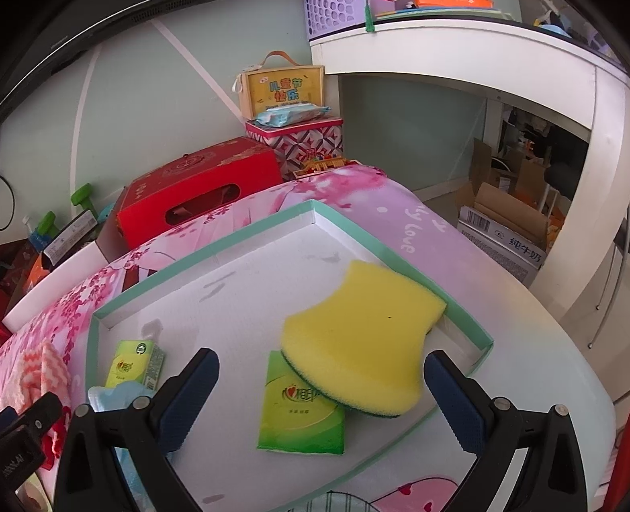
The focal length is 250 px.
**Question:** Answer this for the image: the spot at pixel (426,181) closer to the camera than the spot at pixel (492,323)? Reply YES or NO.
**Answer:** NO

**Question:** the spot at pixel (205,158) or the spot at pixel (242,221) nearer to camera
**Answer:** the spot at pixel (242,221)

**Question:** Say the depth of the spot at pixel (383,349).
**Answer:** about 11.7 centimeters

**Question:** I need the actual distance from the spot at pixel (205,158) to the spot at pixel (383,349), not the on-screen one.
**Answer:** about 52.8 centimeters

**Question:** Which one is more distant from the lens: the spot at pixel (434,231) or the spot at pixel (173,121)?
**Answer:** the spot at pixel (173,121)

